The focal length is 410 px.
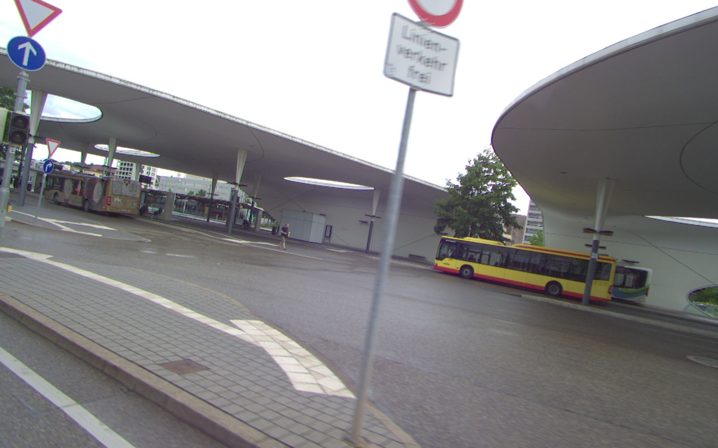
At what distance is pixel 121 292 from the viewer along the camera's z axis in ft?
21.8

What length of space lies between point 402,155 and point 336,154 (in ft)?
96.4

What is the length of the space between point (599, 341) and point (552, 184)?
1717 cm

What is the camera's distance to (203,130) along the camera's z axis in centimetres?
2898

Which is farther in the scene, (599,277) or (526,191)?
(526,191)

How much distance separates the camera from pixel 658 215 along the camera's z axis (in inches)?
1153

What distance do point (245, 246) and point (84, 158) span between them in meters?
35.8

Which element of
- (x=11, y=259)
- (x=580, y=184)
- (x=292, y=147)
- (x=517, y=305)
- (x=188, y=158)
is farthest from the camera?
(x=188, y=158)

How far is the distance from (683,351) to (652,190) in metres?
14.1

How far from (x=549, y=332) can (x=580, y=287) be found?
18.9 meters

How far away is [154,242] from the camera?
59.7 ft

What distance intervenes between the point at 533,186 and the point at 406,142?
28888mm

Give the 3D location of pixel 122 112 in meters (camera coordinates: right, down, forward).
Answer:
(-16.05, -7.23, 28.30)

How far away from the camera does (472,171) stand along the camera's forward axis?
33850mm

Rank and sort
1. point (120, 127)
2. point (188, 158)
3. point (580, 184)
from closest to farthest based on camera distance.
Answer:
point (580, 184) < point (120, 127) < point (188, 158)

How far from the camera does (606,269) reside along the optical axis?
28.5 m

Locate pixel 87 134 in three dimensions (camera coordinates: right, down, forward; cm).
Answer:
(-2734, -872, 4200)

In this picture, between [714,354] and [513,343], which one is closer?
[513,343]

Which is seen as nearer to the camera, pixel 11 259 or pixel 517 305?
pixel 11 259

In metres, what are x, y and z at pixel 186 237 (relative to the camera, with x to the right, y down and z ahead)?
(-10.14, 0.77, 24.30)

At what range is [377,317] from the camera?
28.4ft

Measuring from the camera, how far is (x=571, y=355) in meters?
7.91

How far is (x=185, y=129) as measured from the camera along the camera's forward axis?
29.8 metres
